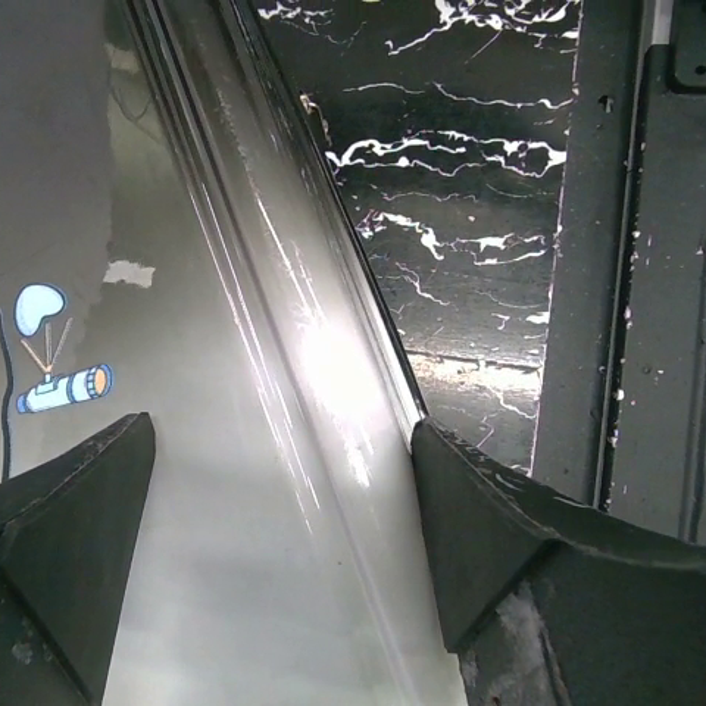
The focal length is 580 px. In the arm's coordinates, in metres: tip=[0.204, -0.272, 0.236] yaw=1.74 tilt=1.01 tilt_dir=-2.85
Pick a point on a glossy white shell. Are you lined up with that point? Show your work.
Glossy white shell: at (256, 443)
Spot straight below the gripper: (278, 432)
Gap right in the picture: about -0.005 m
Gap up in the picture: about -0.003 m
Picture right, in the arm's axes = (cos(yaw), sin(yaw)) = (cos(1.74), sin(1.74)) = (-0.168, 0.986)
Picture up, in the arm's axes = (-sin(yaw), cos(yaw)) = (-0.986, -0.168)
Move = gap right * picture right + gap up * picture up = -0.005 * (-0.168, 0.986) + (-0.003) * (-0.986, -0.168) = (0.004, -0.004) m
New position = tip + move = (0.204, -0.272) + (0.004, -0.004) = (0.208, -0.276) m
Distance to move = sqrt(0.004^2 + (-0.004)^2) = 0.006 m
Lined up (within 0.02 m)? 0.006 < 0.02, so yes
